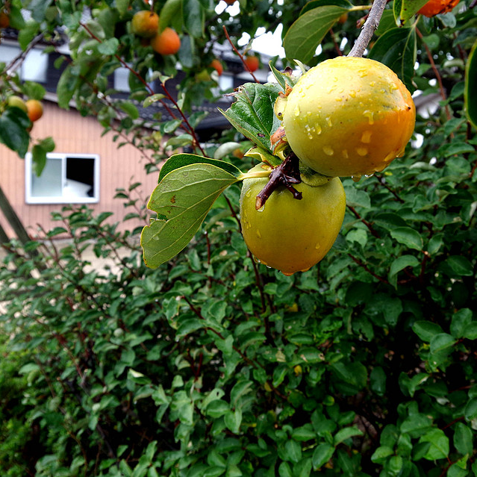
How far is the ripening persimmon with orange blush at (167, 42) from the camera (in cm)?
171.4
